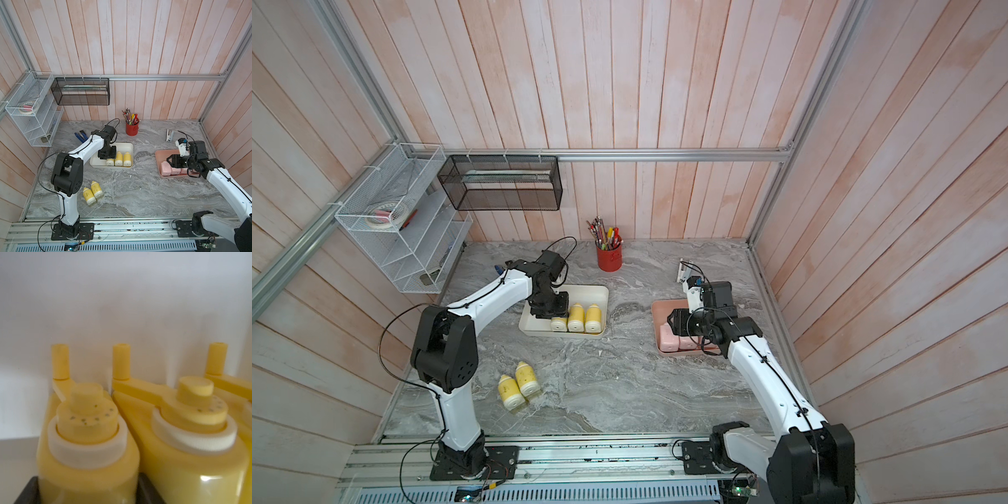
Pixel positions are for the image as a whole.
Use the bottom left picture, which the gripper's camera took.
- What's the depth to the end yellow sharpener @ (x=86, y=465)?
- Approx. 6.8 cm
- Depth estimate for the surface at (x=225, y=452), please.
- Approx. 8.9 cm
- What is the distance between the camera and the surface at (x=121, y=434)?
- Approx. 7.7 cm
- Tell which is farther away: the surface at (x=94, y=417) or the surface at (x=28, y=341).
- The surface at (x=28, y=341)
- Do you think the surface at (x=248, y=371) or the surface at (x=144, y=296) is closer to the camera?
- The surface at (x=144, y=296)
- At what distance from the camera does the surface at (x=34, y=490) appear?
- Approx. 7.5 cm
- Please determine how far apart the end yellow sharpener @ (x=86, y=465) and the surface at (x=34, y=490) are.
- Approx. 2.9 cm
